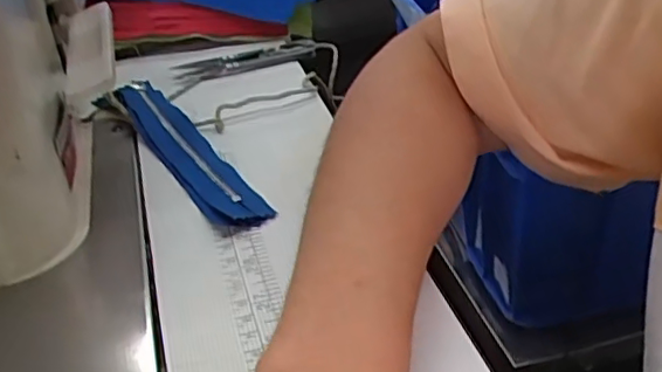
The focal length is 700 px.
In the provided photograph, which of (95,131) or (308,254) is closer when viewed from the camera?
(308,254)

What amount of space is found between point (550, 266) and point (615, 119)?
0.32 meters

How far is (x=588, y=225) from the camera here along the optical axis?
568 mm

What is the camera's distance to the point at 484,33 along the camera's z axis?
31.2cm

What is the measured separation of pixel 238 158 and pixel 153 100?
0.300 feet

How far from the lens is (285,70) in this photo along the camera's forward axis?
48.7 centimetres

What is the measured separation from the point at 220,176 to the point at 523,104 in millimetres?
167

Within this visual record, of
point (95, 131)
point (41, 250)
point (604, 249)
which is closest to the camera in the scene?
point (41, 250)

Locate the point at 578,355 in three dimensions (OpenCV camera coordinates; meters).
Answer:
(0.209, 0.143, 0.594)

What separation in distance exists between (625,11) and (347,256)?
5.45 inches

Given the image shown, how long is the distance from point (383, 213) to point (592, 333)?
39.6 centimetres

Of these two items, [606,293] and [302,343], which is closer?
[302,343]

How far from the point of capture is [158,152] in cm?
41.1

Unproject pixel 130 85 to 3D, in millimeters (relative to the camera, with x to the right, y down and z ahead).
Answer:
(-136, -68, 475)

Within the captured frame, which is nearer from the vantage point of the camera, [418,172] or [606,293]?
[418,172]

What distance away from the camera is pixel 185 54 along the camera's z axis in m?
0.51

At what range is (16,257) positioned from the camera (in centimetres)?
32.5

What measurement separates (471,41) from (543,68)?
0.03 meters

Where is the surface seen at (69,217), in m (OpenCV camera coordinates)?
(-0.132, 0.016, 0.356)

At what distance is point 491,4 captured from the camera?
317 mm

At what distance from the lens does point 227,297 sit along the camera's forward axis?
30.9 cm

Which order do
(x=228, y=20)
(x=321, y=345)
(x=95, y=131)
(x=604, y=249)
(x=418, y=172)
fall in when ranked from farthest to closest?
(x=604, y=249) → (x=228, y=20) → (x=95, y=131) → (x=418, y=172) → (x=321, y=345)

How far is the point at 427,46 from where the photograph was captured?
1.096 feet
